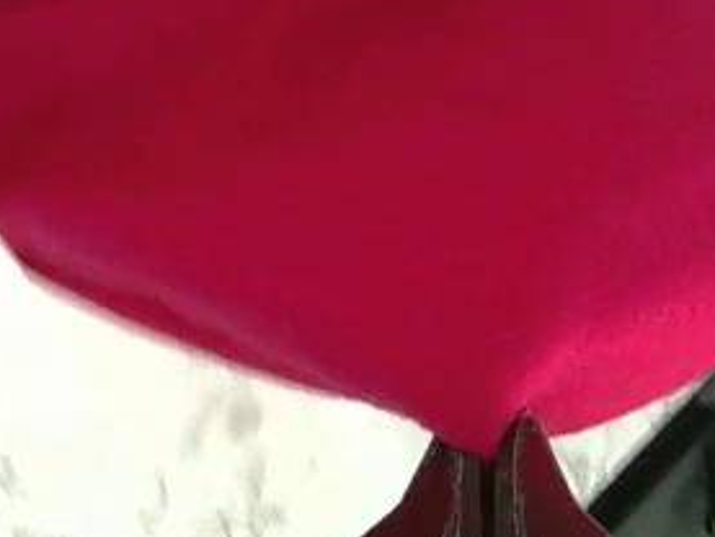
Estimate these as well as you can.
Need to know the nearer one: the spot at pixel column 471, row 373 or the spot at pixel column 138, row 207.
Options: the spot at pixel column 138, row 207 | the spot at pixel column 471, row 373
the spot at pixel column 471, row 373
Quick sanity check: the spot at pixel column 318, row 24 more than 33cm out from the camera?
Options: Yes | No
No
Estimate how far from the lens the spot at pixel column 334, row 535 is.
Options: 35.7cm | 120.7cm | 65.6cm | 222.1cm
35.7cm
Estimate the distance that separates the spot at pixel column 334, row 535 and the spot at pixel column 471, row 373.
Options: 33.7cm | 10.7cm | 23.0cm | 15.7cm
23.0cm
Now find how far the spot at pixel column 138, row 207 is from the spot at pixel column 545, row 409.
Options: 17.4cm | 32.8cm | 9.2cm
9.2cm
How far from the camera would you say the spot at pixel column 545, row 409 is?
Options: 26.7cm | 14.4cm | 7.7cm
14.4cm
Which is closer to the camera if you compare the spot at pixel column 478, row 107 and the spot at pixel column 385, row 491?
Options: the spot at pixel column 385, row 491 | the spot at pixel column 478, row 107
the spot at pixel column 478, row 107
